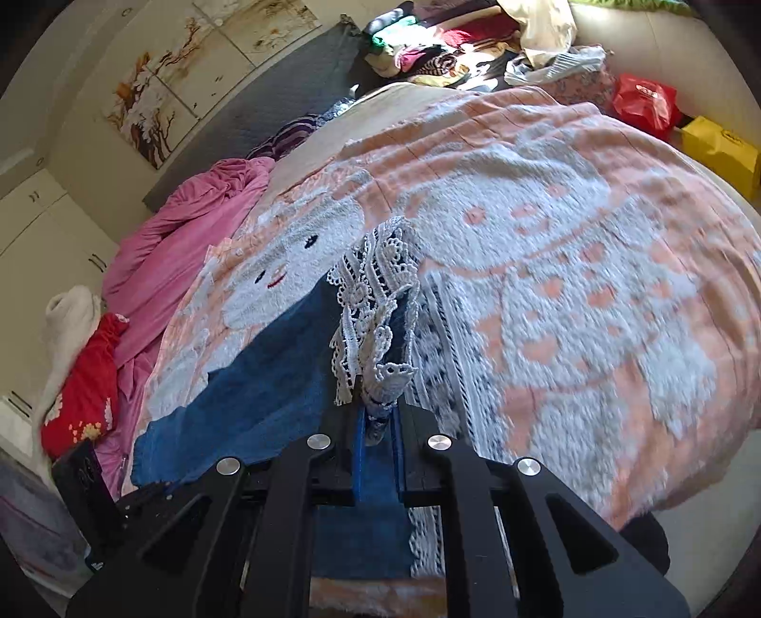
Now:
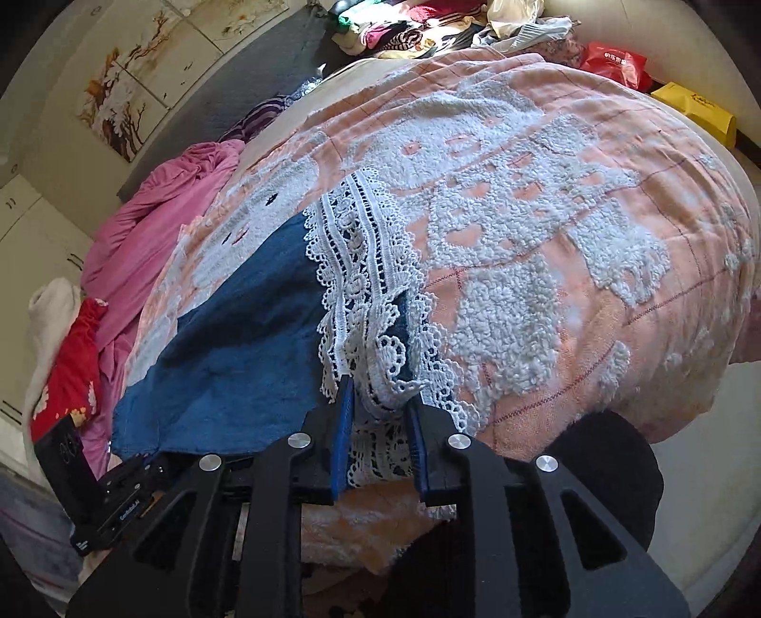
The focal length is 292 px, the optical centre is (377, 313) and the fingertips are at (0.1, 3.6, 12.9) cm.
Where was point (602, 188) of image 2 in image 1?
[671, 304]
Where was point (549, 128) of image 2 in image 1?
[619, 213]
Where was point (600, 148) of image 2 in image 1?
[667, 241]
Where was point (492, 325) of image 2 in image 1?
[562, 454]
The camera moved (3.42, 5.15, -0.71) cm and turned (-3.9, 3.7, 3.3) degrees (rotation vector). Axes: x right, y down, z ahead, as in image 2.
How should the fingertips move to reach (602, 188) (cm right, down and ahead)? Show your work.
Match in image 1: (671, 304)
Lens distortion: too large to triangulate
Estimated depth ≈ 12.7 cm
Right of the camera ≈ 13.8 cm
Down from the camera ≈ -7.6 cm
Offset = (right, down, depth) - fingertips = (13.8, -7.6, 12.7) - (0.1, 3.6, 12.9) = (13.7, -11.2, -0.2) cm
Between the fingers? no
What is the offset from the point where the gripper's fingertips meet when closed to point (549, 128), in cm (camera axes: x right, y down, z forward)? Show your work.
Match in image 1: (619, 213)
Lens distortion: too large to triangulate
Estimated depth ≈ 17.7 cm
Right of the camera ≈ 14.4 cm
Down from the camera ≈ -15.6 cm
Offset = (right, down, depth) - fingertips = (14.4, -15.6, 17.7) - (0.1, 3.6, 12.9) = (14.3, -19.2, 4.8) cm
Between the fingers? no
